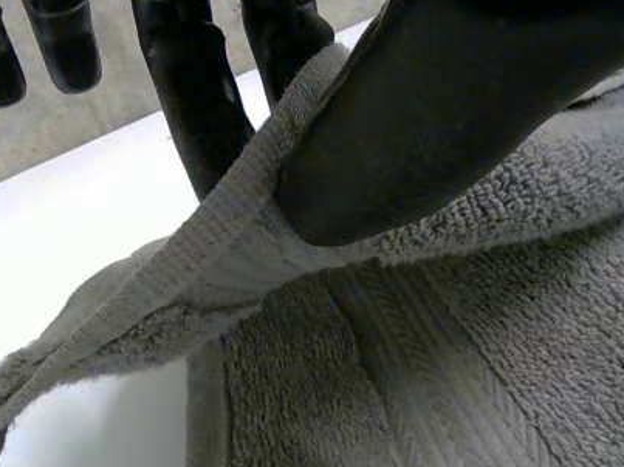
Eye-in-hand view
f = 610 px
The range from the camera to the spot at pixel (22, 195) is 22.1 inches.
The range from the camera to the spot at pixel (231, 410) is 8.4 inches.
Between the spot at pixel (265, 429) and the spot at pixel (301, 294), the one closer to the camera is the spot at pixel (265, 429).
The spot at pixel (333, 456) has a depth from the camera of 7.3 inches.
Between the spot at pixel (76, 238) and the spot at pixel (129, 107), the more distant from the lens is the spot at pixel (129, 107).
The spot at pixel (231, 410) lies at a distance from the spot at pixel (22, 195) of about 17.2 inches.
